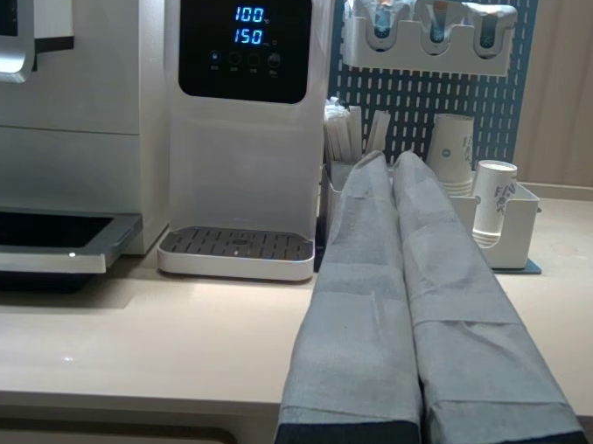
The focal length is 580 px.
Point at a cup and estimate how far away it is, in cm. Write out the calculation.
Position in the image: (494, 184)
Edges: (495, 161), (495, 242)
Size in the image = 242 − 161 = 81 px
Actual size ≈ 10.8 cm
Depth = focal length × actual size / size in the image = 580 × 10.8 / 81 = 77.3 cm
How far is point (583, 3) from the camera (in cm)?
106.6
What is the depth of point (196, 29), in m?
0.63
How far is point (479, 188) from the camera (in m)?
0.76
